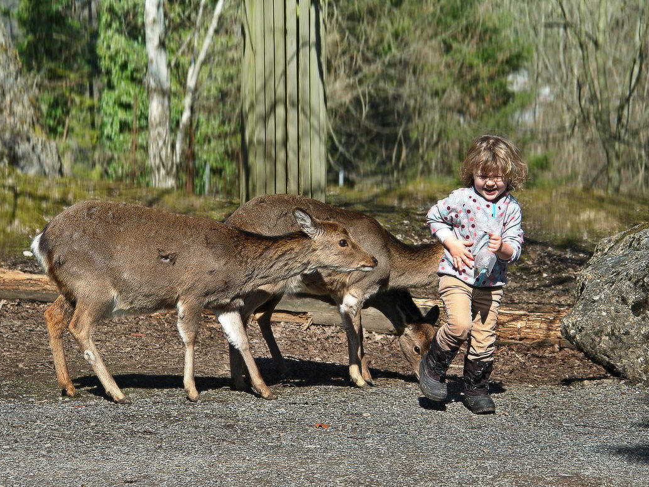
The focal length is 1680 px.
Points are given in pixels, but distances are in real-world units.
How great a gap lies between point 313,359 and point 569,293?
13.3 ft

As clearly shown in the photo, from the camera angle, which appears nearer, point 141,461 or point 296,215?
point 141,461

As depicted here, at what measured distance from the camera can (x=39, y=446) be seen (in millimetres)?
10289

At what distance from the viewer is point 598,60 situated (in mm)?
38505

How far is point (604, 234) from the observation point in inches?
1030

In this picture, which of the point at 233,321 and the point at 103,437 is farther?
the point at 233,321

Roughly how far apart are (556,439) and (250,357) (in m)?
3.80

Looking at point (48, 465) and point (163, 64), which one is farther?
point (163, 64)

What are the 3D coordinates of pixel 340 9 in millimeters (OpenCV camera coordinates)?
(421, -6024, 43405)

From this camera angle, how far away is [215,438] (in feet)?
35.2

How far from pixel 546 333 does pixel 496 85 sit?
87.6 feet

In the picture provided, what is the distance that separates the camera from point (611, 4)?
38.7 metres

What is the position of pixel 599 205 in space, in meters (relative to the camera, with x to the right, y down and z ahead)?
(4.76, -0.66, 29.10)

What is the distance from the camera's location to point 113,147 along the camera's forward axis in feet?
129

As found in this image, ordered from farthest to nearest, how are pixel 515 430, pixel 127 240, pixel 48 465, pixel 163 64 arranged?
pixel 163 64
pixel 127 240
pixel 515 430
pixel 48 465

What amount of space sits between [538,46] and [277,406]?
98.6ft

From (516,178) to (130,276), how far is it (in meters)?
3.33

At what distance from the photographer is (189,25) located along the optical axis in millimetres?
41390

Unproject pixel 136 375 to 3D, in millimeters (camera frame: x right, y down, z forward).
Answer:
(-1743, 1220, 15578)

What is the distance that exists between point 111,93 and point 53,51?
237 cm

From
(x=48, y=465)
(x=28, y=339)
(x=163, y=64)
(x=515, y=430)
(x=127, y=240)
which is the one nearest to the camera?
(x=48, y=465)

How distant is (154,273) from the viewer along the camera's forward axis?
13.6m

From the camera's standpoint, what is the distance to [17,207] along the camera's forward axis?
24.6 m
